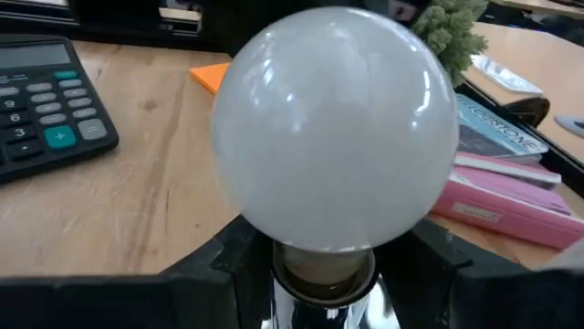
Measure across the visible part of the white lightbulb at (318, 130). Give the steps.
Physical span: about 5.3 cm
Edge pixels: (213, 130), (457, 130)
Span in the image = 457 - 213 = 244 px
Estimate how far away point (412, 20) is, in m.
0.186
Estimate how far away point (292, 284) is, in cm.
9.1
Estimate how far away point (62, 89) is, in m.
0.254
